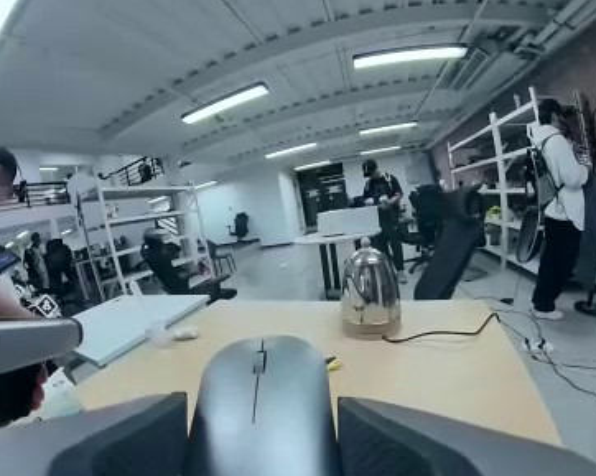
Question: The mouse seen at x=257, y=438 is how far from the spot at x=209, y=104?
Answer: 333 cm.

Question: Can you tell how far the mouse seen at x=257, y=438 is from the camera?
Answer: 7 cm.

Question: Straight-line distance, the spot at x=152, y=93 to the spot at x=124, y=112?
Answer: 59 cm.

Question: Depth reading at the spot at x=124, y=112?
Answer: 278 cm.

